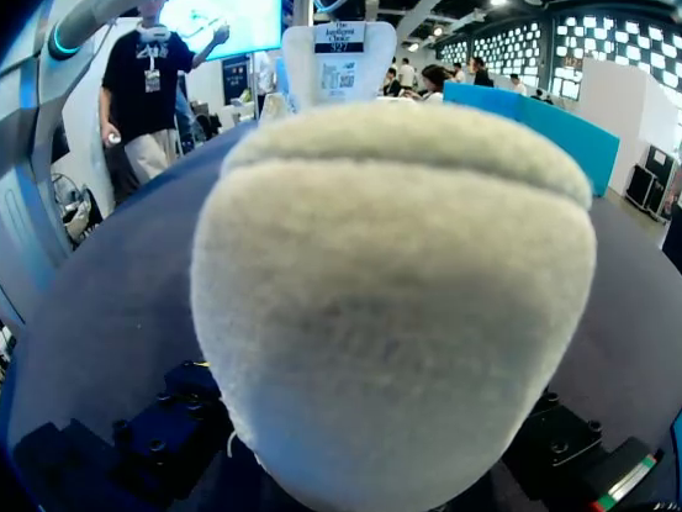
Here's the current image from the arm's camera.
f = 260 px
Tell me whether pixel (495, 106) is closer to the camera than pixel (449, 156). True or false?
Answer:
false
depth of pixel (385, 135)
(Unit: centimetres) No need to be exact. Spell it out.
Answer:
four centimetres
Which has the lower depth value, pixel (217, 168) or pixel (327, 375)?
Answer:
pixel (327, 375)
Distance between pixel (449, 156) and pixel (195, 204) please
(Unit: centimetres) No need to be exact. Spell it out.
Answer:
thirty-two centimetres
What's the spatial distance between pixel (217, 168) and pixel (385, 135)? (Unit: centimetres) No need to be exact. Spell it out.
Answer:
forty-four centimetres
